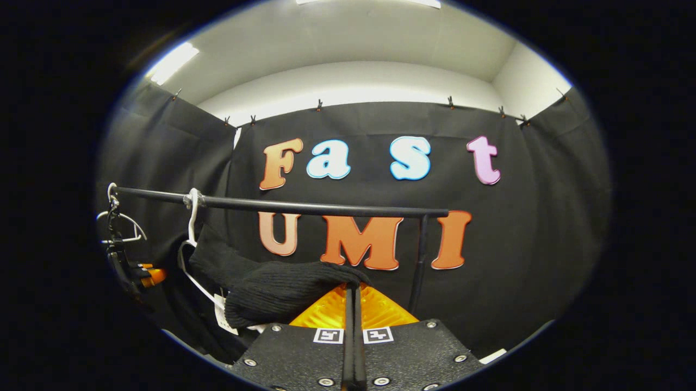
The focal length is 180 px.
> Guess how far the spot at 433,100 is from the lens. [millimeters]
990 millimeters
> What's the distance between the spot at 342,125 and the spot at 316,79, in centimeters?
86.0 centimeters
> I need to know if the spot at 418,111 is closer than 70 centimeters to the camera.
no
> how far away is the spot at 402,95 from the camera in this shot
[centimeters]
104.5 centimeters
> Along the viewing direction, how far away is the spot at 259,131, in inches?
45.7 inches
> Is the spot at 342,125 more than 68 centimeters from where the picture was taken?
yes
